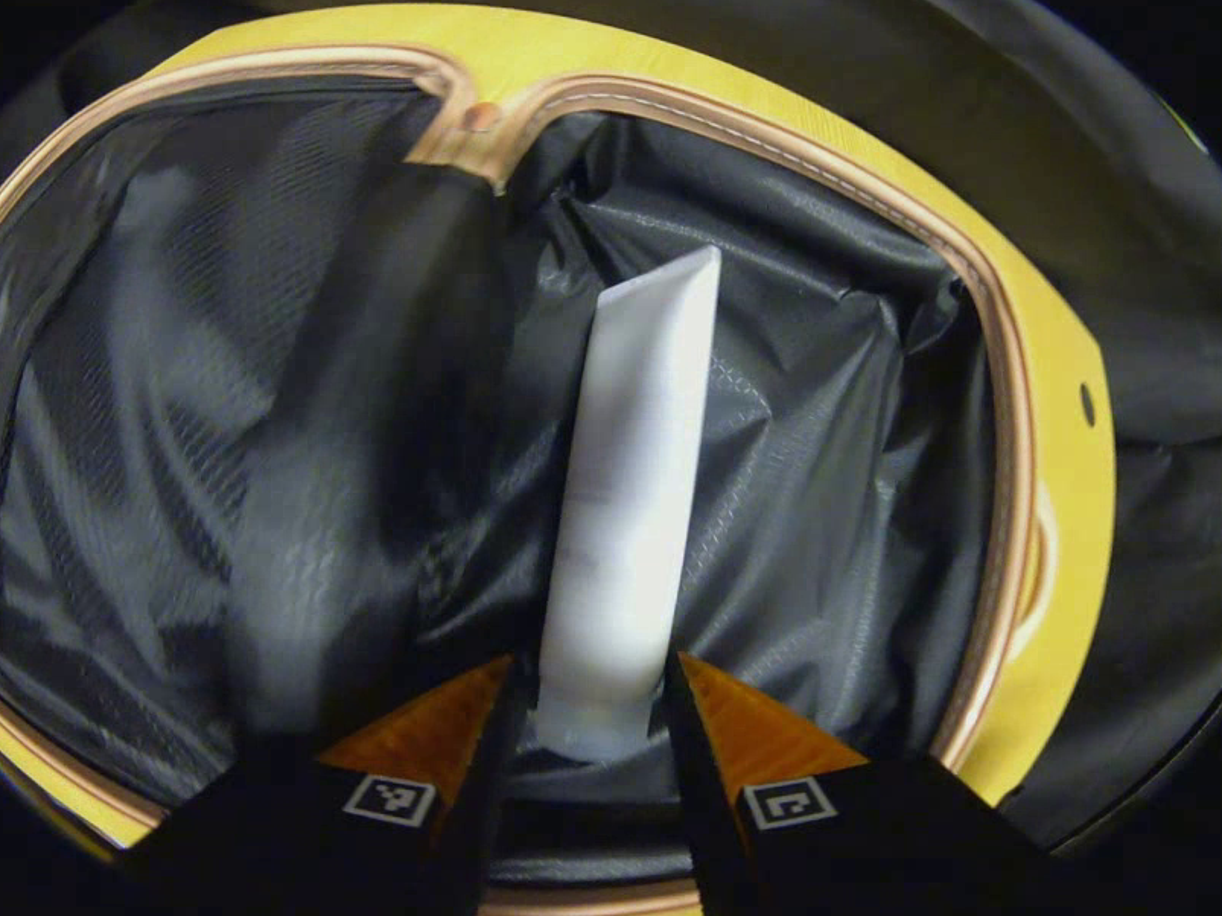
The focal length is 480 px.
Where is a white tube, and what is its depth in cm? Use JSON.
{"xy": [621, 626], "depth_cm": 13.3}
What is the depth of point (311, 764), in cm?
6.1
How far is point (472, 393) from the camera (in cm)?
14.6
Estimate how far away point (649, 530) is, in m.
0.134
